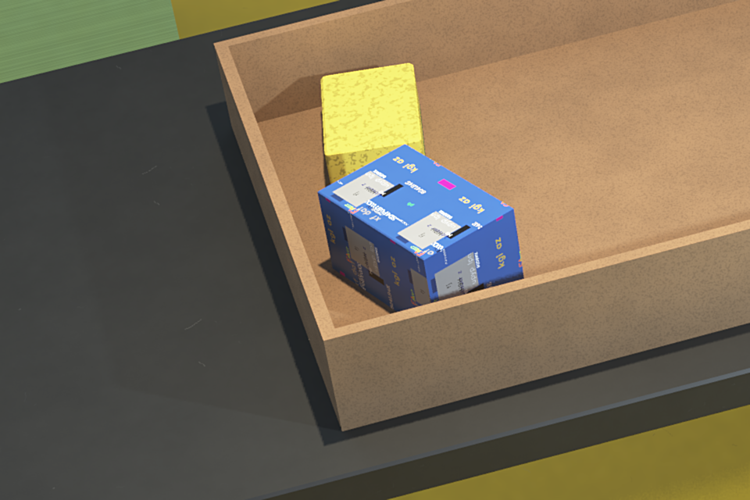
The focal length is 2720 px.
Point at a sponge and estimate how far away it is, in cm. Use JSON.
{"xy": [369, 116], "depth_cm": 199.9}
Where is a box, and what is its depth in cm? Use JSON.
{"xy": [418, 231], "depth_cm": 182.2}
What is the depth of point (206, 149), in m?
2.078
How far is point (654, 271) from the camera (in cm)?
176.1
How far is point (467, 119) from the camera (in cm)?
205.1
